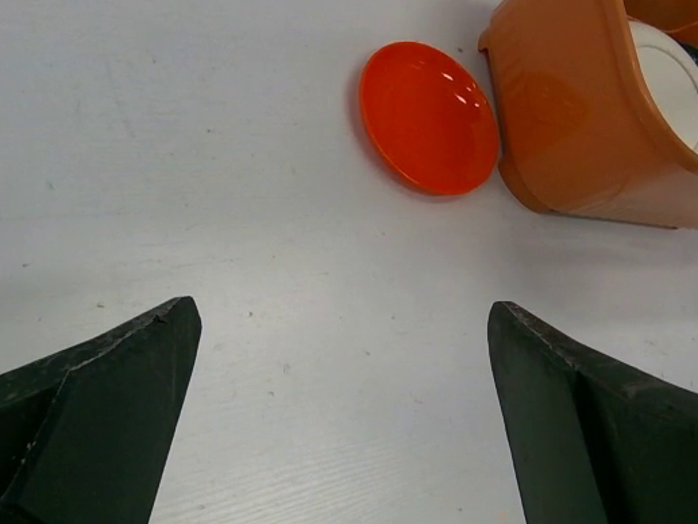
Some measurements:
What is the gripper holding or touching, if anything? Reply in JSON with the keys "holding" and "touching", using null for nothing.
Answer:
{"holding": null, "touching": null}
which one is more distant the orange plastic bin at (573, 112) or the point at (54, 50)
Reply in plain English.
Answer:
Seen from the camera, of the orange plastic bin at (573, 112) and the point at (54, 50) the further one is the orange plastic bin at (573, 112).
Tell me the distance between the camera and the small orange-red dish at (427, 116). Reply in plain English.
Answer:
The photo places the small orange-red dish at (427, 116) at a depth of 48 cm.
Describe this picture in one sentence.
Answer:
Two dark gripper fingers are open above a scuffed white surface, with a small orange-red dish beside an orange plastic container that has a white item inside.
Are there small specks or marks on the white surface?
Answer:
Yes, there are several.
